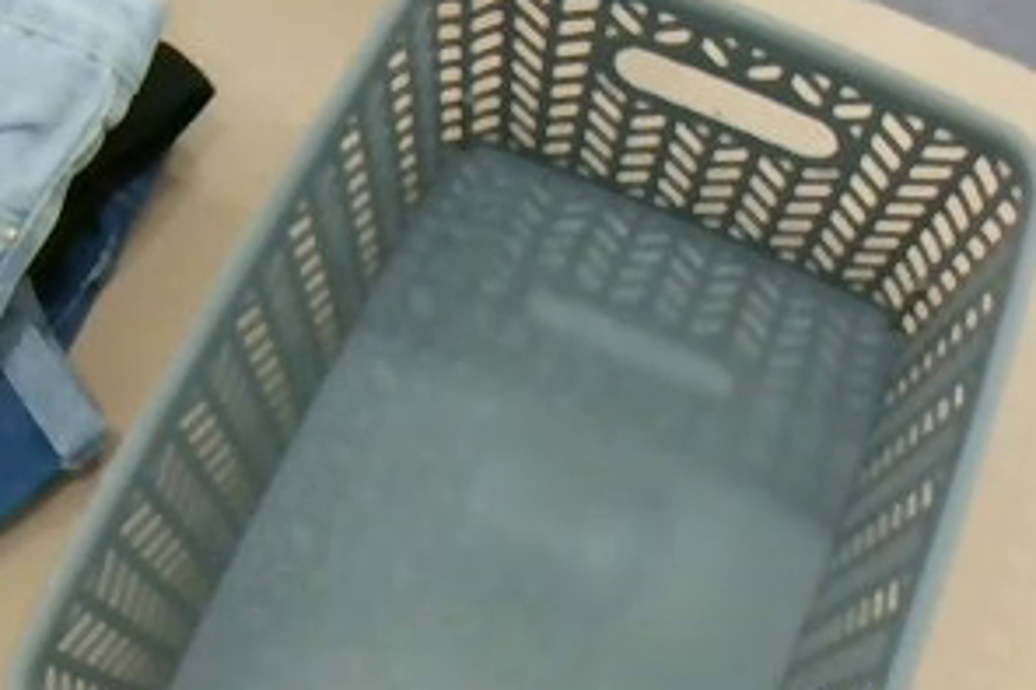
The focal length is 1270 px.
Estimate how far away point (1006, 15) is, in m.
1.678
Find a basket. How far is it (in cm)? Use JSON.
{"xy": [554, 453], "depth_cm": 47.2}
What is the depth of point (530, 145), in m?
0.508
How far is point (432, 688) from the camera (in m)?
0.440
